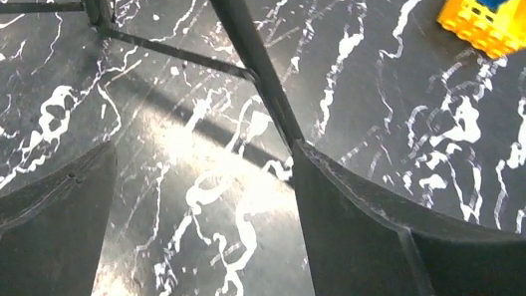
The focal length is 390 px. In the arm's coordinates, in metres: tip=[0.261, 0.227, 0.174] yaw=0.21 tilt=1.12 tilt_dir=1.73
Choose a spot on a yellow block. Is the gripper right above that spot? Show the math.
Yellow block: at (496, 32)
Spot straight below the gripper: (182, 176)
Offset right in the image ≈ 0.264 m
Offset up in the image ≈ 0.122 m
Image right, in the arm's axes = (cos(yaw), sin(yaw)) = (cos(0.21), sin(0.21)) = (0.978, 0.208)
Image up, in the arm's axes = (-sin(yaw), cos(yaw)) = (-0.208, 0.978)
Move = offset right × image right + offset up × image up = 0.264 × (0.978, 0.208) + 0.122 × (-0.208, 0.978) = (0.233, 0.174) m
Target = tip + move = (0.261, 0.227) + (0.233, 0.174) = (0.494, 0.401) m
Distance to move = √(0.233² + 0.174²) = 0.291 m
Lined up (within 0.02 m)? 0.291 ≥ 0.02, so no
